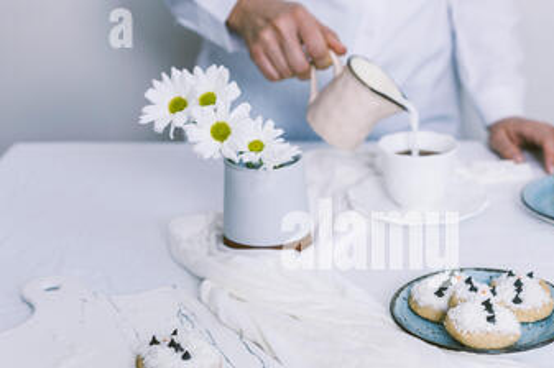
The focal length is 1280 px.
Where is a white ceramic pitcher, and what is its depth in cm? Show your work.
Position in the image: (352, 102)
Endpoints: (314, 128), (388, 76)
Size in pixels = √((388 − 314)² + (128 − 76)²) = 90 px
Real size ≈ 10.6 cm
Depth = focal length × real size / size in pixels = 1280 × 10.6 / 90 = 150.8 cm
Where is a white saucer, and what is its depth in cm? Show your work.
Position in the image: (398, 216)
Endpoints: (349, 201), (487, 206)
Size in pixels = √((487 − 349)² + (206 − 201)²) = 138 px
Real size ≈ 16.9 cm
Depth = focal length × real size / size in pixels = 1280 × 16.9 / 138 = 156.8 cm
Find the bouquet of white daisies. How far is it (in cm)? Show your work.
Position in the image: (216, 119)
Endpoints: (153, 84), (291, 161)
Size in pixels = √((291 − 153)² + (161 − 84)²) = 158 px
Real size ≈ 16.6 cm
Depth = focal length × real size / size in pixels = 1280 × 16.6 / 158 = 134.5 cm
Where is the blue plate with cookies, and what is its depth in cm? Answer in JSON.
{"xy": [484, 311], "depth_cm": 122.1}
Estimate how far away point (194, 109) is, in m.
1.324
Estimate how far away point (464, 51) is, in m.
1.995
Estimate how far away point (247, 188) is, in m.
1.373
